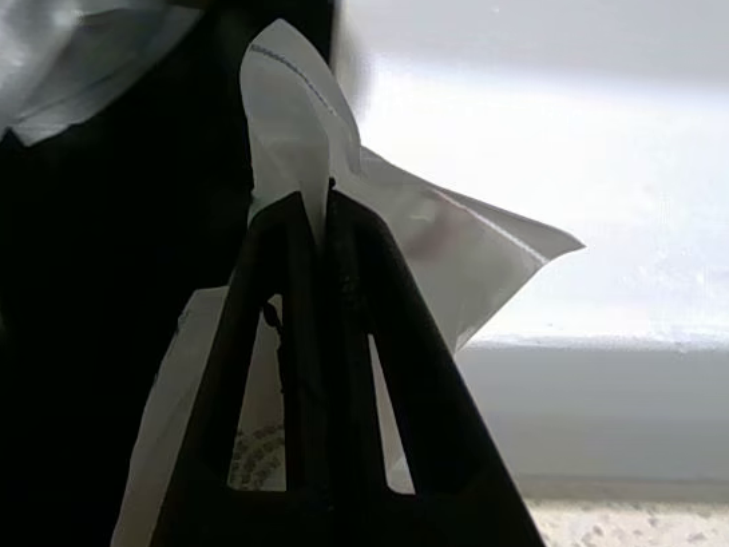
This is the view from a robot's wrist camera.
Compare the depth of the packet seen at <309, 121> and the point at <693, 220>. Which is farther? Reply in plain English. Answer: The point at <693, 220> is farther.
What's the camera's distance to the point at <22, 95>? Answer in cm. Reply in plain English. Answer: Somewhere near 17.8 centimeters.
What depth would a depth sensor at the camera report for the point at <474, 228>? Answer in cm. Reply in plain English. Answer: About 14.8 centimeters from the camera.
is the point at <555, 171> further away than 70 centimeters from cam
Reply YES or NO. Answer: NO
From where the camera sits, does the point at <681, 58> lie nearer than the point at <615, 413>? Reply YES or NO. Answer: NO
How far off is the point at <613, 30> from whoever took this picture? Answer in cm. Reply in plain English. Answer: Its depth is about 38.4 centimeters.
